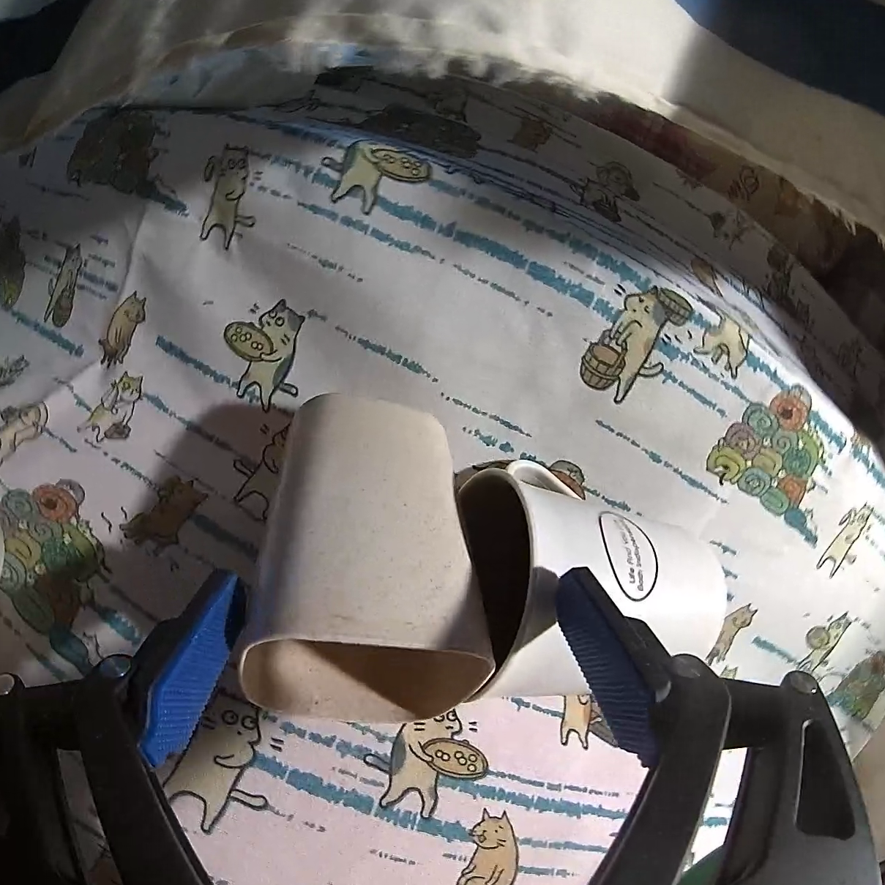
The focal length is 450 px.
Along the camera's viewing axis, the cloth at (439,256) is 17 cm out.
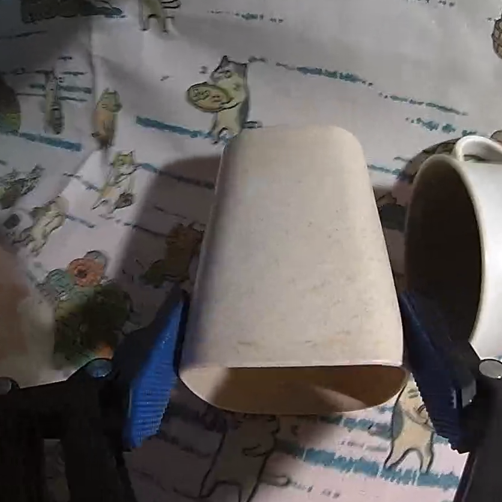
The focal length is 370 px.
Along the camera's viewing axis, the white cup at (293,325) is 9 cm out.
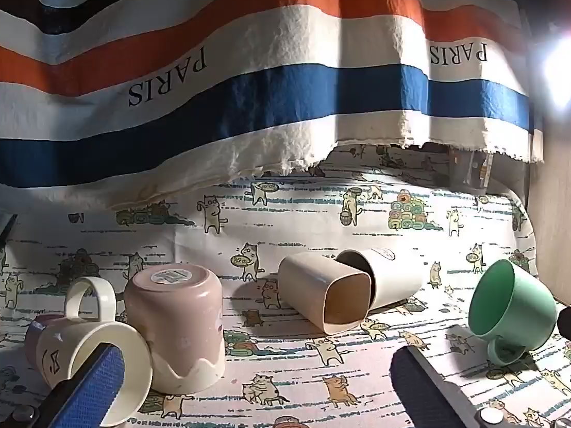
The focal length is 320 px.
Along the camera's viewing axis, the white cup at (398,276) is 37 cm out.
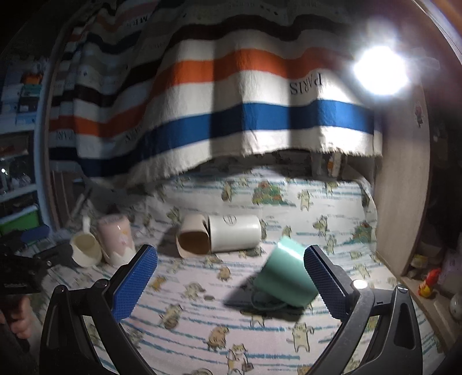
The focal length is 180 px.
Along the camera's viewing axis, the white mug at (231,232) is 37 cm out.
